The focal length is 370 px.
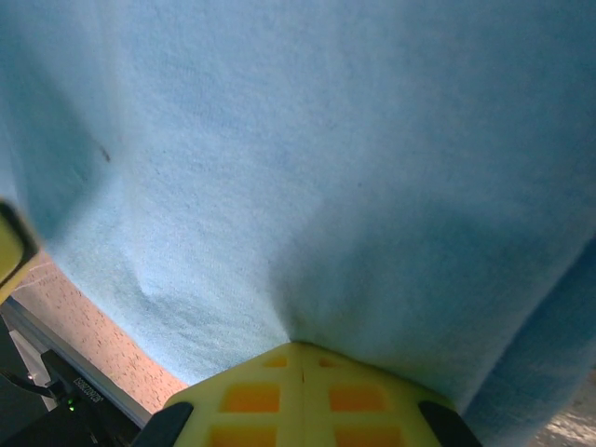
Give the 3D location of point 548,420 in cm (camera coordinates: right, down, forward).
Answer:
(4.2, 3.3, 6.1)

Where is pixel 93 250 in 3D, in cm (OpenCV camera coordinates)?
(-7.0, 0.8, 12.3)

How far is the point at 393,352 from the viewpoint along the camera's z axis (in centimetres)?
7.0

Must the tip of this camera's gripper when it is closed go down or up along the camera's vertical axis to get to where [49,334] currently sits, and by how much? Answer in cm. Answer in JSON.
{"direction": "down", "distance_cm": 6.5}

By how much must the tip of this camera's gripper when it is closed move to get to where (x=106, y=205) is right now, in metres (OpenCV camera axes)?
(-0.059, -0.041, 0.016)

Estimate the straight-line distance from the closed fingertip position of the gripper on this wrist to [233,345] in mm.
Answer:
22

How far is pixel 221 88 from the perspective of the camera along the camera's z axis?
0.07m

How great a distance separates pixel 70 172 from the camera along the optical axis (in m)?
0.12

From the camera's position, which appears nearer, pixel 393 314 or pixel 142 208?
pixel 393 314

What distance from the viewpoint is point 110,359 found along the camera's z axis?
23.3cm

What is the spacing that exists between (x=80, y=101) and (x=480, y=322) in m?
0.11

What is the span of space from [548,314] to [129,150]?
9.6cm

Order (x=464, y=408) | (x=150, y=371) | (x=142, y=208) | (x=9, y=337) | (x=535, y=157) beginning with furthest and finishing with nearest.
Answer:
(x=9, y=337), (x=150, y=371), (x=142, y=208), (x=464, y=408), (x=535, y=157)

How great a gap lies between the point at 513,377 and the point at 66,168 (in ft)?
0.43

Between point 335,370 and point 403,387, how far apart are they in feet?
0.05

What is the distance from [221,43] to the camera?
0.213ft

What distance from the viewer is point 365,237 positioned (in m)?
0.06

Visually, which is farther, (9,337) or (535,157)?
(9,337)

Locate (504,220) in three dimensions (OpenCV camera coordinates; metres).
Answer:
(0.029, -0.001, 0.051)

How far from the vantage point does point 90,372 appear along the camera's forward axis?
0.28m

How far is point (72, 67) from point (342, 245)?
0.09 meters

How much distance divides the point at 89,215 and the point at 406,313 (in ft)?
0.34

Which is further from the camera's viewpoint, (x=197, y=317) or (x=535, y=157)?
(x=197, y=317)

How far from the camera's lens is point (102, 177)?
0.11 meters

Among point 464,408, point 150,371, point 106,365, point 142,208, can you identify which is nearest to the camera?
point 464,408

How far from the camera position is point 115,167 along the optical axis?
10.2 centimetres

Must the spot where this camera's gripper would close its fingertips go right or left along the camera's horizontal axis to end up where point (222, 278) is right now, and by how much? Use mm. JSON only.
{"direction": "left", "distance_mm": 21}
